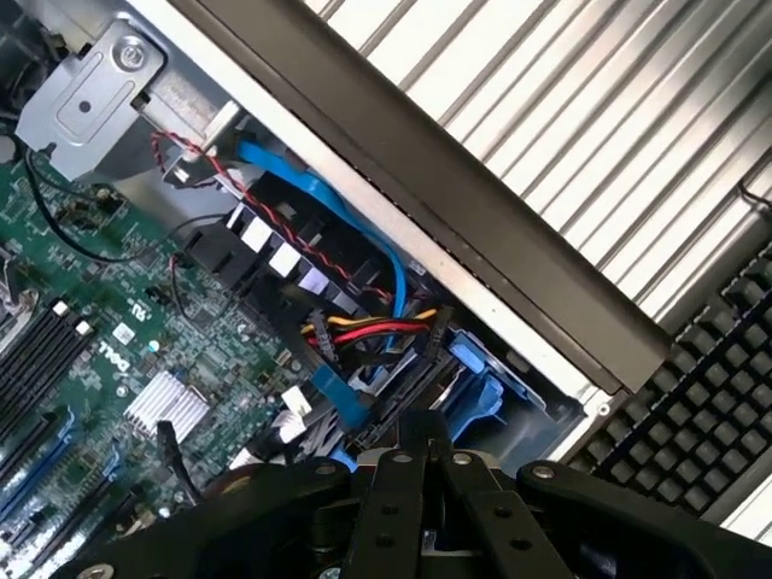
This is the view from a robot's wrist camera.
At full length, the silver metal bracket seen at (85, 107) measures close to 81 mm.
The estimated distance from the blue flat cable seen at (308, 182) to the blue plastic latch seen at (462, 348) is 95 mm.
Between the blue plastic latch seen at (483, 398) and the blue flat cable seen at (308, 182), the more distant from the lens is the blue plastic latch.
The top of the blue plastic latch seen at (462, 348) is 165 mm above the tabletop.
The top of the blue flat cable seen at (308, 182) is 167 mm above the tabletop.
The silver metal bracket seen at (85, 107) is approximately 49 mm in width.
